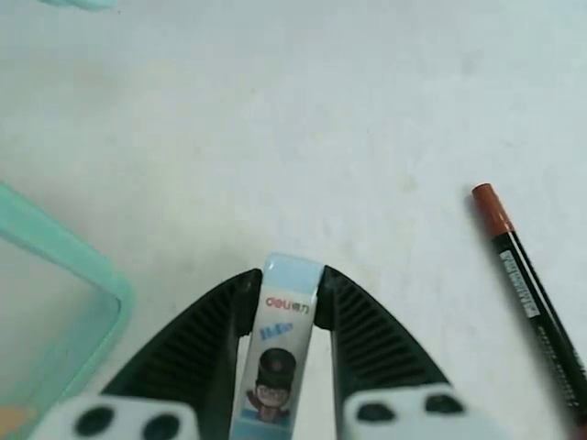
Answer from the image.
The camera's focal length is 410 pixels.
Query: Estimate how far from the lens the surface at (289, 416) is. Use a full sentence.
Result: The surface at (289, 416) lies at roughly 0.125 meters from the camera.
Query: From the camera's point of view, how much farther is the surface at (534, 74) than the surface at (481, 312)? Use a full sentence.
Result: Behind the surface at (481, 312), at a greater camera distance, sits the surface at (534, 74), by 0.049 meters.
Query: How much distance separates the camera from the small eraser at pixel (280, 368)? Use a full sentence.
Result: Relative to the camera, the small eraser at pixel (280, 368) sits at a depth of 0.123 meters.
